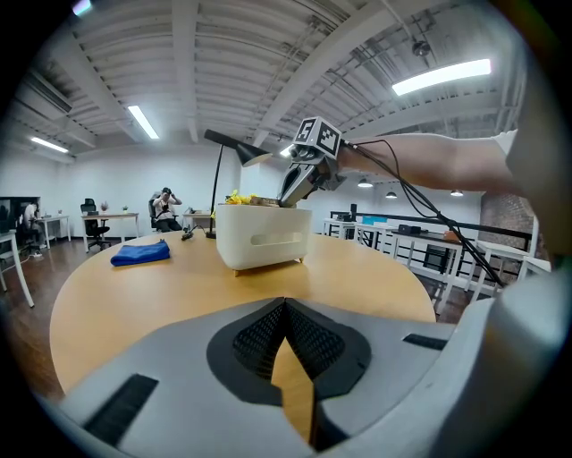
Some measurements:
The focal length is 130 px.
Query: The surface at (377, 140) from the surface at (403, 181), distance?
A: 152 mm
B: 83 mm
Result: B
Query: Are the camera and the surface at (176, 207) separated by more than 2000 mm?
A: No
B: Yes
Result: B
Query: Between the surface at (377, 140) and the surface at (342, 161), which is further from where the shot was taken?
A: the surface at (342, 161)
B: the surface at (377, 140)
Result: A
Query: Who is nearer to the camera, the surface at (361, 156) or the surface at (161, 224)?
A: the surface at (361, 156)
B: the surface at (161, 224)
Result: A
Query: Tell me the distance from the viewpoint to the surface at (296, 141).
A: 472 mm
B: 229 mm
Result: B
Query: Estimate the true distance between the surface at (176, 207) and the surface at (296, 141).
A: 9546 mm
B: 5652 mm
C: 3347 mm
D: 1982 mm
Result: C
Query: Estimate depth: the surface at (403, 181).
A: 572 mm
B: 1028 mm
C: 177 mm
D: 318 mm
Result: C
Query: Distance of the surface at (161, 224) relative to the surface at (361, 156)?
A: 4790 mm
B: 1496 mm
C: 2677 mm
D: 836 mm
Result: C
